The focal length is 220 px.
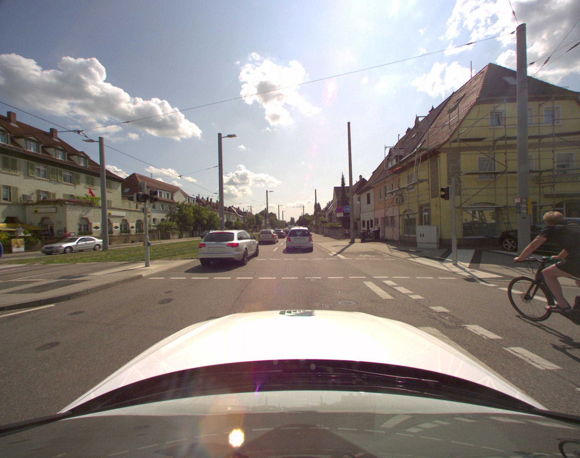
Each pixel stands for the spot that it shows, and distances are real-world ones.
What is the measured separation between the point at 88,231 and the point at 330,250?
29974 mm

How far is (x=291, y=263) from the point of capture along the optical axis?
30.6 feet

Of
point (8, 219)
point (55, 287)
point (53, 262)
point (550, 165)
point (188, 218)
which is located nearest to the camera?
point (55, 287)

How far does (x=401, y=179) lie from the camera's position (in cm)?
1904

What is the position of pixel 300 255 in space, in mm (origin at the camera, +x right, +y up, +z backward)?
(350, -1533, -12091)

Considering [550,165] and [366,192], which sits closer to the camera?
[550,165]

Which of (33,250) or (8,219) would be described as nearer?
(33,250)

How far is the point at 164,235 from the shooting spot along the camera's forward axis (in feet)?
139

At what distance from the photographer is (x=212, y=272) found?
7796 millimetres

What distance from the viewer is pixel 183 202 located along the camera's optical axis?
165 feet

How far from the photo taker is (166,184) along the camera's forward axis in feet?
189

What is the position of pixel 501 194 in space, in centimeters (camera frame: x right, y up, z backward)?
(1282, 202, -1343)

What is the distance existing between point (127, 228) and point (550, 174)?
44.9 m

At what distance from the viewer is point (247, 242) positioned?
960cm

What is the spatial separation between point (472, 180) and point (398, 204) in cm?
656

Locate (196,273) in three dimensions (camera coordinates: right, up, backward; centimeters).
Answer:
(-345, -159, -766)

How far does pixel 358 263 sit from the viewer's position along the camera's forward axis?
899 cm

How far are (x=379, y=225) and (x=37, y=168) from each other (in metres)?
39.8

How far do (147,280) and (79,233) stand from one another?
89.4 ft

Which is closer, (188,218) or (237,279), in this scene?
(237,279)

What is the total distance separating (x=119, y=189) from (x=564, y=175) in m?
51.2

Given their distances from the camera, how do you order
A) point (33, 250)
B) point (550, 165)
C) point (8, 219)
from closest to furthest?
point (550, 165) → point (33, 250) → point (8, 219)

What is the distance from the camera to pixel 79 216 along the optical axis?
2518 cm
